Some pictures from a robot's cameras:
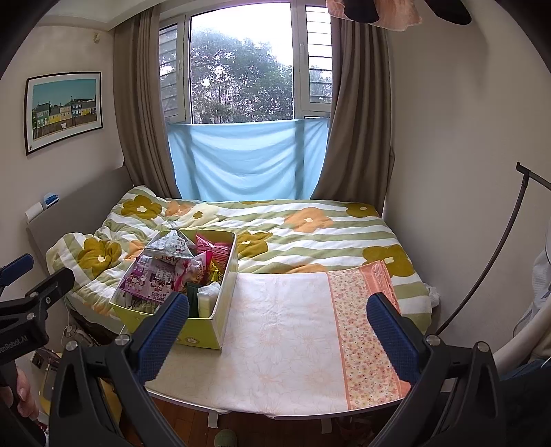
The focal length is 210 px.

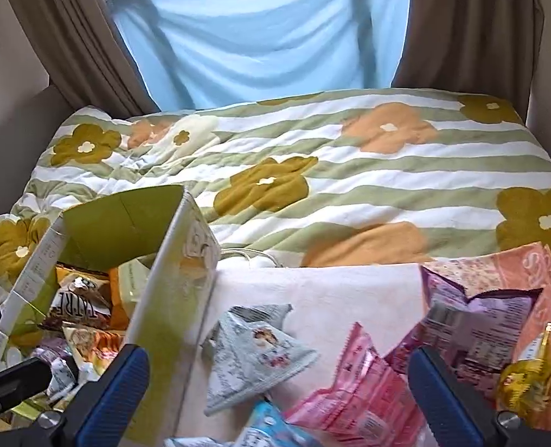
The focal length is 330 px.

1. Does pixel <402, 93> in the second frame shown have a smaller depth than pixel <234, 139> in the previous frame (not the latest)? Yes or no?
yes
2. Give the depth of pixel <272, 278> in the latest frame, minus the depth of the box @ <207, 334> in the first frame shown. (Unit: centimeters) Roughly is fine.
7 centimeters
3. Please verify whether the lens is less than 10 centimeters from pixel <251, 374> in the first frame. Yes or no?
no
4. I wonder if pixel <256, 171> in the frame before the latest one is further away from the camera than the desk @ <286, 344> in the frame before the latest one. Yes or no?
yes
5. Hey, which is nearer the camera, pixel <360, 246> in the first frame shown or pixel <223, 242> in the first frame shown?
pixel <223, 242> in the first frame shown
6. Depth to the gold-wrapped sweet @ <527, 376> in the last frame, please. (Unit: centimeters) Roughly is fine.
roughly 18 centimeters
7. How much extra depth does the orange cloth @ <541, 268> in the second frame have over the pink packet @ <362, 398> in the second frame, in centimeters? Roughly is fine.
roughly 7 centimeters
